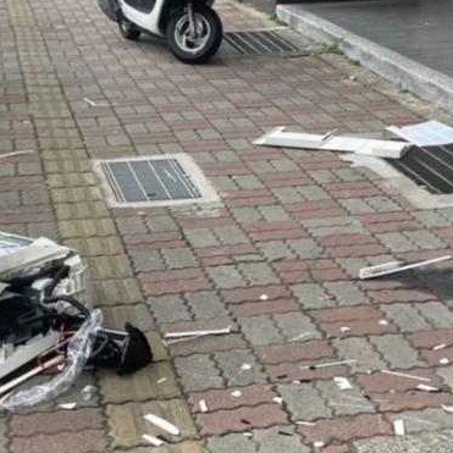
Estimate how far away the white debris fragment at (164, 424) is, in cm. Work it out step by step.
Edges: (144, 414), (180, 435)
Real size ≈ 14.2 cm
Size in pixels = √((180 - 144)² + (435 - 414)²) = 42 px
Focal length ≈ 930 px
Depth = focal length · real size / size in pixels = 930 · 14.2 / 42 = 314.4 cm
